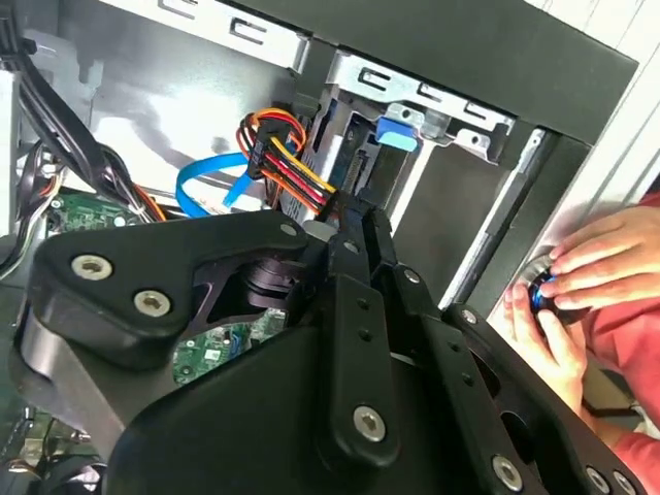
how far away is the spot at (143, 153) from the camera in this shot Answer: 305 mm.
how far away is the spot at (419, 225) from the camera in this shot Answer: 284 mm.
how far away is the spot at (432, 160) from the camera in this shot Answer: 283 mm.
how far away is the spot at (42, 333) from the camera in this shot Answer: 67 mm.
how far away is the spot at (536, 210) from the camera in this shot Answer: 186 mm.
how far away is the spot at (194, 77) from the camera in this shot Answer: 287 mm.
